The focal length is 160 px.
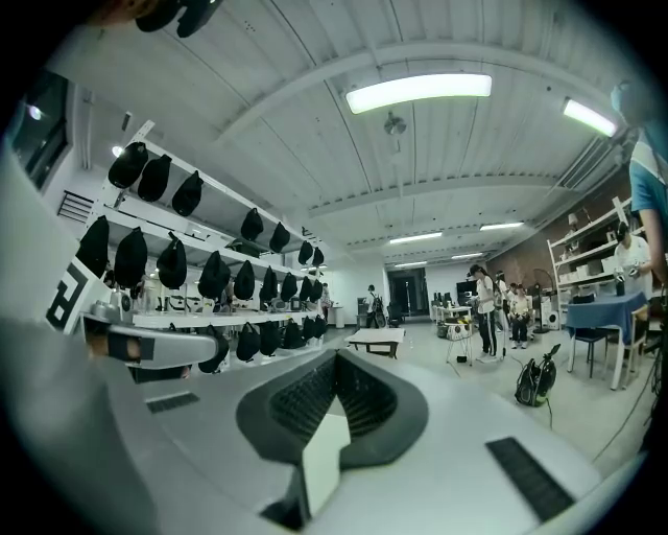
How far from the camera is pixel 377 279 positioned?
177.27 inches

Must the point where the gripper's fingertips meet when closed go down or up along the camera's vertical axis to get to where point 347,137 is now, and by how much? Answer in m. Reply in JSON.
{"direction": "up", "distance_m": 1.598}

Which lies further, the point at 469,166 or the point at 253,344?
the point at 469,166

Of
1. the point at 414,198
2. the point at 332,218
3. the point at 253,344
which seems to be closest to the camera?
the point at 253,344

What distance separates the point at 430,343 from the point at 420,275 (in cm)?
200.6

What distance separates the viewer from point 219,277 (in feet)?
2.38

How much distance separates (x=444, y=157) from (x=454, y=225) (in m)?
2.44

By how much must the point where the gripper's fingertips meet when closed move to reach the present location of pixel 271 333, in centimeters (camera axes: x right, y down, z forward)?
(-46.4, 40.6, 94.3)

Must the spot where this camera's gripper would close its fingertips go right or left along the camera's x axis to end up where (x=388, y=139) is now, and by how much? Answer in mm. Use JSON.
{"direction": "right", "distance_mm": 624}

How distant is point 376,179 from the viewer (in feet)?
7.19

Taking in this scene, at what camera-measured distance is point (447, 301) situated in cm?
379.2

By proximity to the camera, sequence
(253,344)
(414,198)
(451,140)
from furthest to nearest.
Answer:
(414,198), (451,140), (253,344)

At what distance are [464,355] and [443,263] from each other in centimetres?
290.8

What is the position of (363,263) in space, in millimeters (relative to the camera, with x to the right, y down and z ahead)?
(809, -199, 4689)

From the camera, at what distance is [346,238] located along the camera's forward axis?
4357 millimetres

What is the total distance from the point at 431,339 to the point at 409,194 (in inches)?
137.39

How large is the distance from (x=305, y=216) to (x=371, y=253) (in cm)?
248.9

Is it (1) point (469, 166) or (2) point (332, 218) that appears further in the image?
(2) point (332, 218)

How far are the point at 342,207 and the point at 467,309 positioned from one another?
13.051 ft

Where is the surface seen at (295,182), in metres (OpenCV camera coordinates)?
(-0.630, -1.356, 2.198)

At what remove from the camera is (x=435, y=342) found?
127.16 inches

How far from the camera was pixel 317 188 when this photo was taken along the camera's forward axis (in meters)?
2.37

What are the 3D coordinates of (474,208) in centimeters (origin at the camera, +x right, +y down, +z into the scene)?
(300.5, -135.7, 266.3)

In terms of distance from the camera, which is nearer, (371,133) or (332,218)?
(371,133)

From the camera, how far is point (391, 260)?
459.5 cm

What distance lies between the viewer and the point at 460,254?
13.249 feet

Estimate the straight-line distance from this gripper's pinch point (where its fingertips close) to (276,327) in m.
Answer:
1.17
